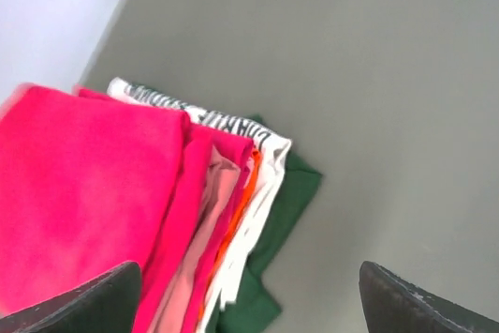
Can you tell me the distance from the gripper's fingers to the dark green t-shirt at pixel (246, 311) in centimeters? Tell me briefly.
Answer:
approx 21.5 cm
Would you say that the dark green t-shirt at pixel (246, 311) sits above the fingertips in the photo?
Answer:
no
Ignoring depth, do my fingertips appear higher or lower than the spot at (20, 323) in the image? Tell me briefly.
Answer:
In the image, the fingertips appear higher than the spot at (20, 323).
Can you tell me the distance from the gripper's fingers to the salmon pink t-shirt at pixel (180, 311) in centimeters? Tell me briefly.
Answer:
approx 18.1 cm
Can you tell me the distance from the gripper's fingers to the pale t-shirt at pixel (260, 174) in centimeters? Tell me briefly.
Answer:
approx 21.5 cm
